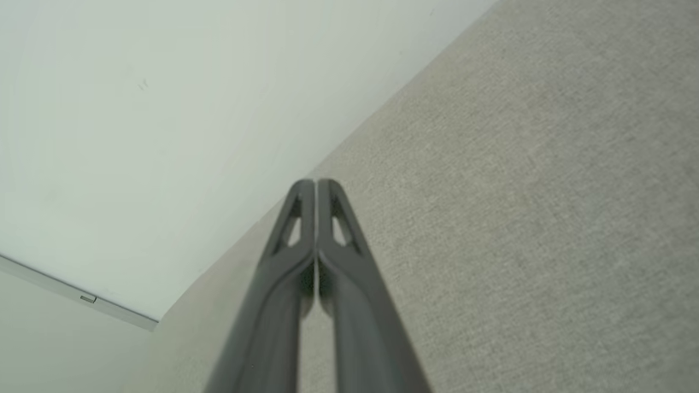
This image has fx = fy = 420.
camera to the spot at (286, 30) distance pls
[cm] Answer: around 59.9 cm
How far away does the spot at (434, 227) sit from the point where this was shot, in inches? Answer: around 11.5 in
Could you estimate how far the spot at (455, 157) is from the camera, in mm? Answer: around 313 mm
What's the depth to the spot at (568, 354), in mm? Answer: around 193 mm
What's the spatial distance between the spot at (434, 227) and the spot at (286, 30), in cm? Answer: around 43.5 cm
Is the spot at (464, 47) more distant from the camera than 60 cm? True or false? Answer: false
